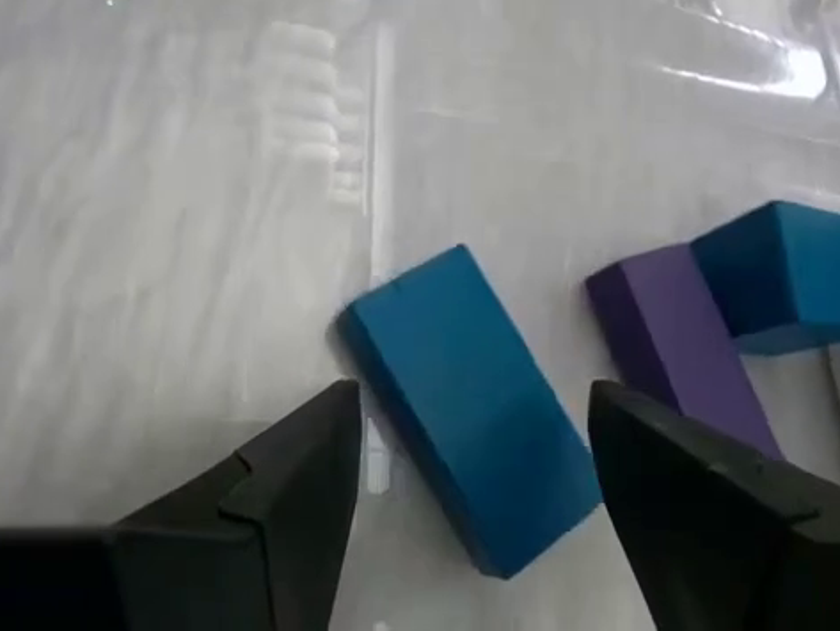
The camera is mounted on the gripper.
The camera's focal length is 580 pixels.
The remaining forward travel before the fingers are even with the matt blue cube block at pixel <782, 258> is 3cm.
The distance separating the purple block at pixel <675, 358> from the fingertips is 6cm.
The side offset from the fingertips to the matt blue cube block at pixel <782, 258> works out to 7cm right.
